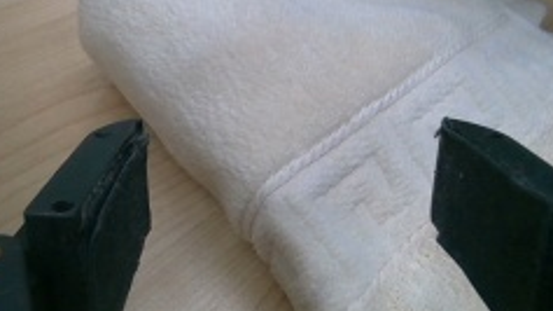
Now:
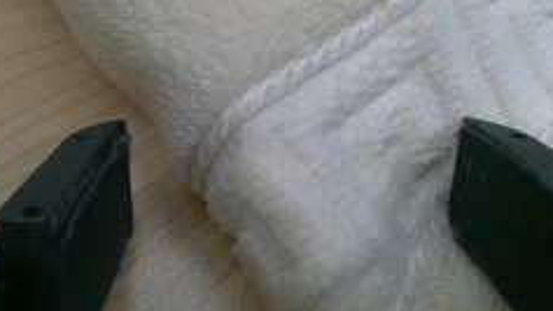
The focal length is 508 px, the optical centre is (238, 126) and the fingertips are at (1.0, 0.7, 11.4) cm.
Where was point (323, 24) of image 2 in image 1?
[310, 137]
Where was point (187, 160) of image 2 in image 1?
[240, 219]
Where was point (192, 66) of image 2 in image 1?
[238, 167]
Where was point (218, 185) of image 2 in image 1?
[257, 232]
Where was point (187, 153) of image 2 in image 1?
[239, 215]
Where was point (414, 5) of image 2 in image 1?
[364, 123]
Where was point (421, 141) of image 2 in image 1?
[377, 200]
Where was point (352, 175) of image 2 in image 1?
[332, 224]
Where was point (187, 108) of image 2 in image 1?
[237, 190]
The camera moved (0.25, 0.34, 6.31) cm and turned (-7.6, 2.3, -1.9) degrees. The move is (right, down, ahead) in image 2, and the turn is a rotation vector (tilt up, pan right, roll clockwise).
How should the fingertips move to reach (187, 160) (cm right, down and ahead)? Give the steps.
Same point in image 1: (240, 219)
Lens distortion: small
Corrected for the turn = (240, 219) rotated by (7.6, -2.3, 1.9) degrees = (218, 150)
Parallax in x = 218 - 187 = 31 px
Pixels from centre = 218 - 238 = -20 px
Depth = (focal length * move right - pixels from centre * move ahead) / parallax = (508 * 0.25 - (-20) * 6.31) / 31 = (127 - (-126.2)) / 31 = 253.2 / 31 = 8.2 cm
Right of the camera = (x - centre x) * depth / focal length = (187 - 238) * 8.2 / 508 = -0.8 cm
Down from the camera = (y - centre y) * depth / focal length = (160 - 126) * 8.2 / 508 = 0.5 cm
From the fingertips = (right, down, depth) - fingertips = (-0.8, 0.5, 8.2) - (1.0, 0.7, 11.4) = (-1.8, -0.2, -3.2) cm
Would the fingertips close on that exact spot? maybe
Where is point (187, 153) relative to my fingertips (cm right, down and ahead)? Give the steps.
Same point in image 1: (239, 215)
Lens distortion: small
Corrected for the turn = (239, 215) rotated by (7.6, -2.3, 1.9) degrees = (217, 146)
Parallax in x = 217 - 187 = 30 px
Pixels from centre = 217 - 238 = -21 px
Depth = (focal length * move right - pixels from centre * move ahead) / parallax = (508 * 0.25 - (-21) * 6.31) / 30 = (127 - (-132.51)) / 30 = 259.51 / 30 = 8.7 cm
Right of the camera = (x - centre x) * depth / focal length = (187 - 238) * 8.7 / 508 = -0.9 cm
Down from the camera = (y - centre y) * depth / focal length = (153 - 126) * 8.7 / 508 = 0.5 cm
From the fingertips = (right, down, depth) - fingertips = (-0.9, 0.5, 8.7) - (1.0, 0.7, 11.4) = (-1.9, -0.2, -2.7) cm
Would the fingertips close on that exact spot? maybe
